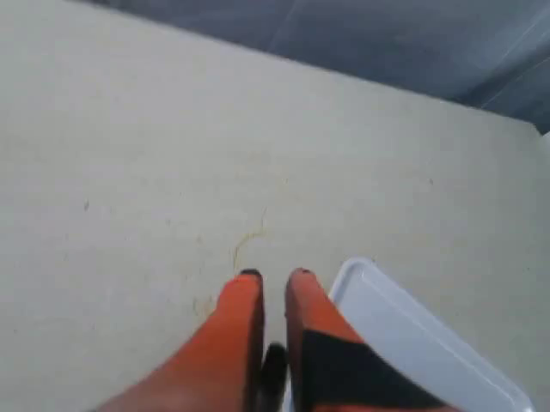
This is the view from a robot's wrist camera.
### Report the point-to-point distance between the spot at (x=354, y=329) and the spot at (x=512, y=211). [meters] Digits only.
0.688

### Report the point-to-point distance between the spot at (x=352, y=202) and the spot at (x=383, y=379). [meters] Digits only.
0.442

### Report the point-to-point distance between the spot at (x=308, y=172) and the spot at (x=429, y=374). [meters] Digits only.
0.241

